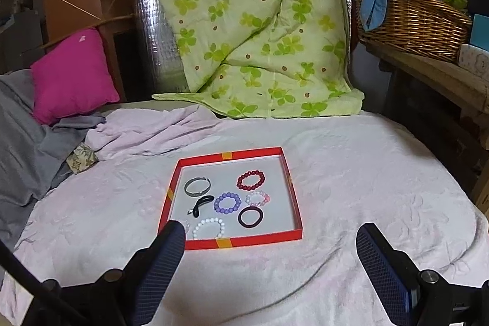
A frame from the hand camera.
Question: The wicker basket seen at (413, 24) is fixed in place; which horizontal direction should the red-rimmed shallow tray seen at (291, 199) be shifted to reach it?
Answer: right

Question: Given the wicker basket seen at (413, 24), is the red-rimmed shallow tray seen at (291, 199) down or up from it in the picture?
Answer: down

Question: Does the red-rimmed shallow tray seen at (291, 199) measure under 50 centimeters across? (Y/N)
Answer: Y

